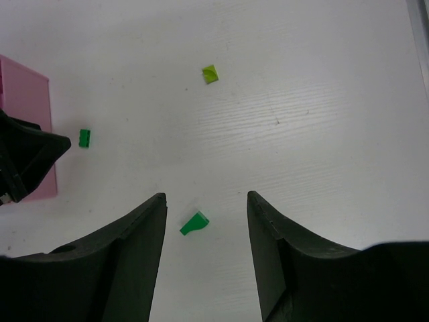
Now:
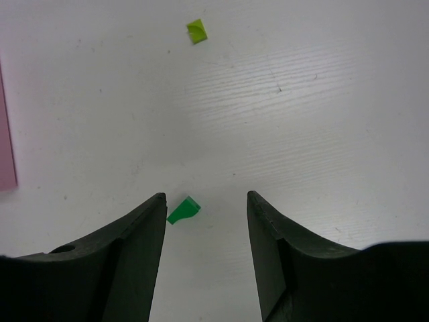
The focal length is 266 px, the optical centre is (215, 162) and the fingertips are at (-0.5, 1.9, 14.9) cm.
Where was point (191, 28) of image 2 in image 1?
[205, 71]
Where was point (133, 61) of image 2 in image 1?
[156, 96]
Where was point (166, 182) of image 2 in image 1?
[180, 198]
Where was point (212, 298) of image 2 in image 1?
[217, 305]
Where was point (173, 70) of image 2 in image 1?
[190, 104]
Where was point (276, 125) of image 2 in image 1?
[275, 151]
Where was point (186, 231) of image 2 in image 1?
[196, 242]
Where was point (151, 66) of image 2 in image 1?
[171, 100]
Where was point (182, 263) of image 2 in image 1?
[191, 272]
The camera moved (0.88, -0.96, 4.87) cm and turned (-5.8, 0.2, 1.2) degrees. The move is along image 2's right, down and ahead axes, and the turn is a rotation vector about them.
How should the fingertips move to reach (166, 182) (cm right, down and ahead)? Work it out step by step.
Match in image 1: (180, 198)
Lens distortion: small
Corrected for the turn = (180, 198) rotated by (5.8, -0.2, -1.2) degrees = (180, 172)
Parallax in x = 180 - 166 = 14 px
Pixels from centre = 180 - 215 = -35 px
Depth = (focal length × move right - pixels from centre × move ahead) / parallax = (266 × 0.88 - (-35) × 4.87) / 14 = (234.08 - (-170.45)) / 14 = 404.53 / 14 = 28.9 cm
Right of the camera = (x - centre x) × depth / focal length = (166 - 215) × 28.9 / 266 = -5.3 cm
Down from the camera = (y - centre y) × depth / focal length = (182 - 162) × 28.9 / 266 = 2.2 cm
From the fingertips = (right, down, depth) - fingertips = (-5.3, 2.2, 28.9) - (-0.5, 1.9, 14.9) = (-4.8, 0.3, 14.0) cm
Is that point where the fingertips would close? no
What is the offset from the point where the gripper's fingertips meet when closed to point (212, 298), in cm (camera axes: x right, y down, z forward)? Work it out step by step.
Match in image 1: (217, 305)
Lens distortion: small
Corrected for the turn = (217, 305) rotated by (5.8, -0.2, -1.2) degrees = (219, 272)
Parallax in y = 272 - 298 = -26 px
Pixels from centre = 272 - 162 = 110 px
Depth = (focal length × move down - pixels from centre × move ahead) / parallax = (266 × (-0.96) - 110 × 4.87) / (-26) = (-255.36 - 535.7) / (-26) = -791.06 / (-26) = 30.4 cm
Right of the camera ≈ -0.4 cm
Down from the camera ≈ 15.7 cm
From the fingertips = (right, down, depth) - fingertips = (-0.4, 15.7, 30.4) - (-0.5, 1.9, 14.9) = (0.1, 13.8, 15.5) cm
Is that point where the fingertips would close? no
